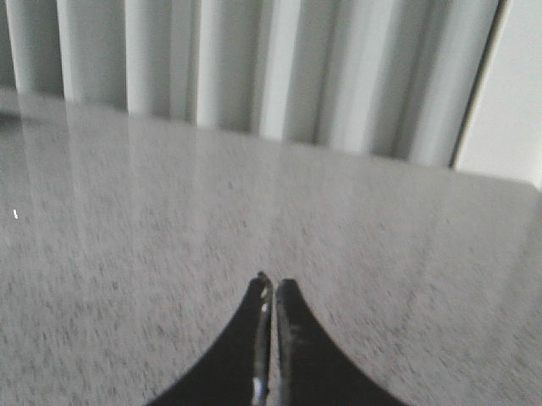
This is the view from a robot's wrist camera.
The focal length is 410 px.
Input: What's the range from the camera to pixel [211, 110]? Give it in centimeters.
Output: approx. 68.7 cm
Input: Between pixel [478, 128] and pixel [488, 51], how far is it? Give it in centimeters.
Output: approx. 10.8 cm
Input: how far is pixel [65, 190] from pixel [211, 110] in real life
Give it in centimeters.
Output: approx. 30.9 cm
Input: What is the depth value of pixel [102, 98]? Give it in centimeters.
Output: approx. 73.1 cm
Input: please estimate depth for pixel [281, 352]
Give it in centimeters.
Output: approx. 8.2 cm
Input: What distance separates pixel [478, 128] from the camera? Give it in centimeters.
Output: approx. 61.8 cm
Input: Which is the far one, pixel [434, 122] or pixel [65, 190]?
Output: pixel [434, 122]
